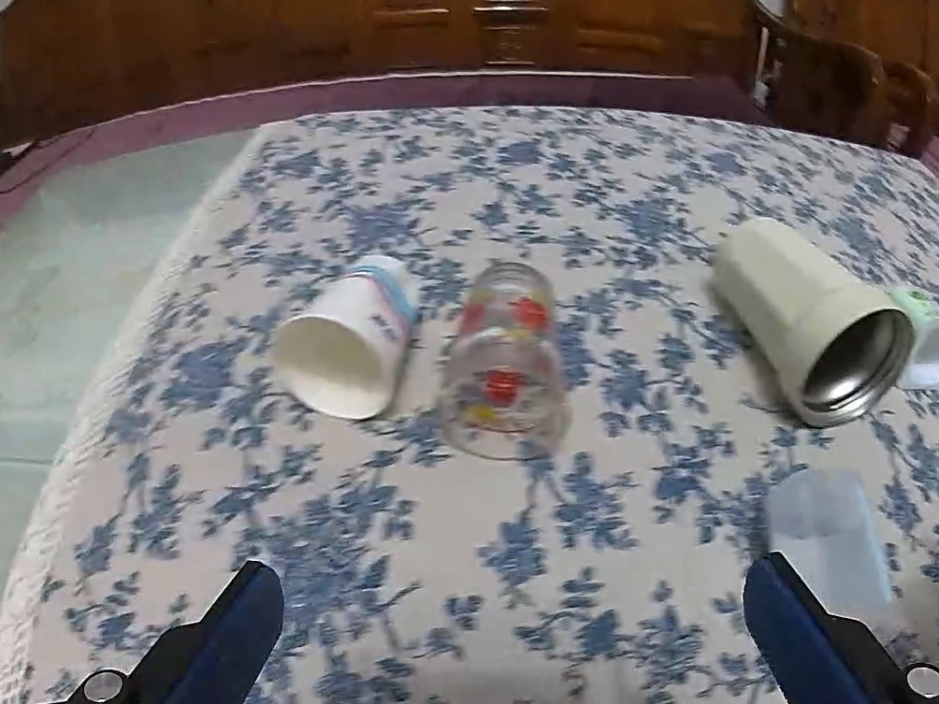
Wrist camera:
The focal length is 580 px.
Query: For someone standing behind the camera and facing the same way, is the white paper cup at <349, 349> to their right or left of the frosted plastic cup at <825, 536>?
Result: left
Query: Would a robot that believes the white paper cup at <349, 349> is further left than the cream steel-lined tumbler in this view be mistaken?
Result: no
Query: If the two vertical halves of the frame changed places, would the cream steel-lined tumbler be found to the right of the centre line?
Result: no
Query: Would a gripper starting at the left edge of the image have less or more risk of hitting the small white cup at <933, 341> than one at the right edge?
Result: less
